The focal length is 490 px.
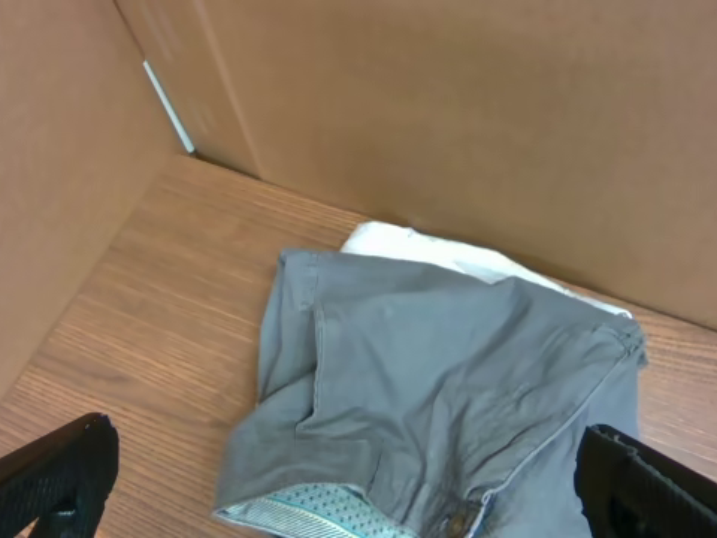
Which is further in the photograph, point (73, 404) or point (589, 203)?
point (73, 404)

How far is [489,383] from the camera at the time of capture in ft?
1.159

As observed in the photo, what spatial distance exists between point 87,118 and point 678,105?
0.464 meters

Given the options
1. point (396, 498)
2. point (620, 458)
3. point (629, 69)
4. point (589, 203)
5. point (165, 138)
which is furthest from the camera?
point (165, 138)

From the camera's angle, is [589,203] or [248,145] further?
[248,145]

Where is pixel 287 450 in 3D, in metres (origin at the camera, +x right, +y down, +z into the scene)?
(-0.050, 0.127, 0.337)

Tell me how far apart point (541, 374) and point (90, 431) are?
313 millimetres

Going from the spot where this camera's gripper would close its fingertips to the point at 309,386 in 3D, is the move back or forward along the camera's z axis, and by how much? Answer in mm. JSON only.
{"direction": "forward", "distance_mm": 262}

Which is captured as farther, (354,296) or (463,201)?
(463,201)

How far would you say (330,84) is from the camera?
37.7 centimetres

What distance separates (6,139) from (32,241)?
0.097m

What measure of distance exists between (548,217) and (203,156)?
1.321 ft

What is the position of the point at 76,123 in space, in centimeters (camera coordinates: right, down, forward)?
(-25.4, -13.1, 43.0)

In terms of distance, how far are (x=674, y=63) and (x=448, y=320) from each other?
212mm

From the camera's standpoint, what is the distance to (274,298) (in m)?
0.454

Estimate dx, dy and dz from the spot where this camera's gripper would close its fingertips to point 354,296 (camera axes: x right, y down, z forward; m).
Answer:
(0.000, -0.013, 0.270)

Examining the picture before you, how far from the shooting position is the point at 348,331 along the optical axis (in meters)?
0.352

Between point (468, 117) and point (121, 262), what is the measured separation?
0.390 meters

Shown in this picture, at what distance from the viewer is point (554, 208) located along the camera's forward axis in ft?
1.332

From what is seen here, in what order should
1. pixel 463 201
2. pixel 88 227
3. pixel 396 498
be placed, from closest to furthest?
1. pixel 396 498
2. pixel 463 201
3. pixel 88 227

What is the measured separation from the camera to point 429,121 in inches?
14.67

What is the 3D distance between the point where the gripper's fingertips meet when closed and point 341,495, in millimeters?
274

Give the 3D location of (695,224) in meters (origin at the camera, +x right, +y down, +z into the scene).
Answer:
(0.250, -0.033, 0.362)

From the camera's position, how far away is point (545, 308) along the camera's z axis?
373 mm

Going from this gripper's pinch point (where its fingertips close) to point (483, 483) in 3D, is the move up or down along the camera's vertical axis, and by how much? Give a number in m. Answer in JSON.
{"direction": "down", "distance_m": 0.105}

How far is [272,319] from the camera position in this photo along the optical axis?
449 mm

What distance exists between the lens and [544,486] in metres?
0.307
